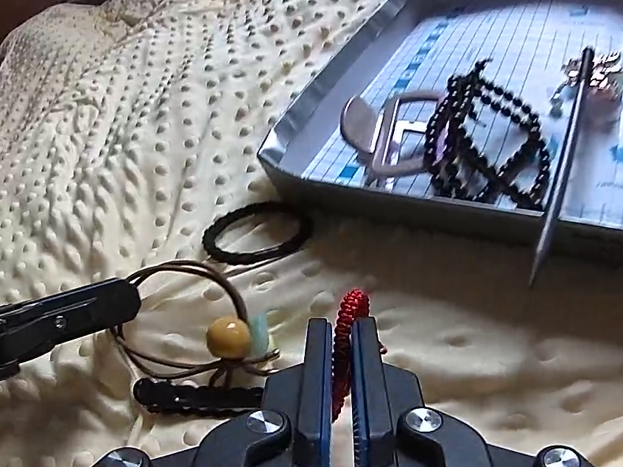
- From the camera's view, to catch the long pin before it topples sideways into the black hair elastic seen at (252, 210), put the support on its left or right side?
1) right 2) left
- 2) left
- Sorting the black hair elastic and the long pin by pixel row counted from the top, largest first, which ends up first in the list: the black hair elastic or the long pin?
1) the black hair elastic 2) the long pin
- 1) the black hair elastic
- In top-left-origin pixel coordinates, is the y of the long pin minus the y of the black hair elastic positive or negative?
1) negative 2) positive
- 1) negative
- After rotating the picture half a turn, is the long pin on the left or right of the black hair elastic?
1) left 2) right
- 1) left
